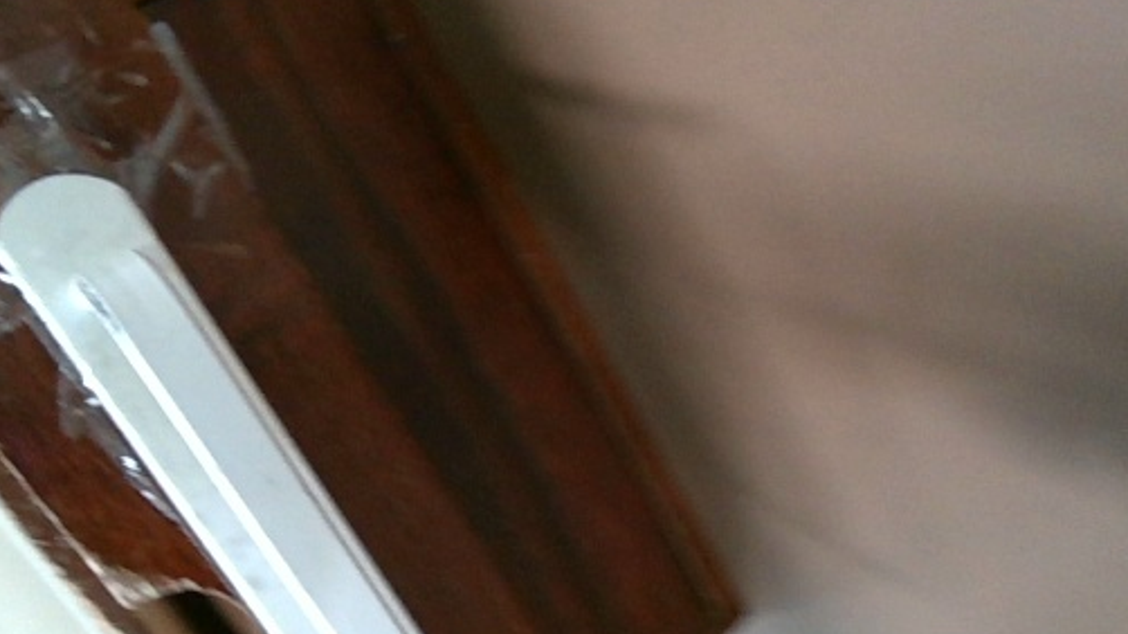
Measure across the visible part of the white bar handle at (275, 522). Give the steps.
Physical size ≈ 3.1 cm
Edges: (217, 565), (322, 488)
Size in the image = sqrt((322 - 217)^2 + (565 - 488)^2) = 130 px
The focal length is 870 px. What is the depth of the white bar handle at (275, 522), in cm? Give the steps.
Distance = focal length * physical size / size in the image = 870 * 3.1 / 130 = 20.7 cm
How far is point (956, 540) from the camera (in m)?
0.279
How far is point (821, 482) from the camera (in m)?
0.319
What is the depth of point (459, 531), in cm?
25.7
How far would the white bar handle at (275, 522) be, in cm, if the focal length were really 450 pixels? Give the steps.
Distance = focal length * physical size / size in the image = 450 * 3.1 / 130 = 10.7 cm
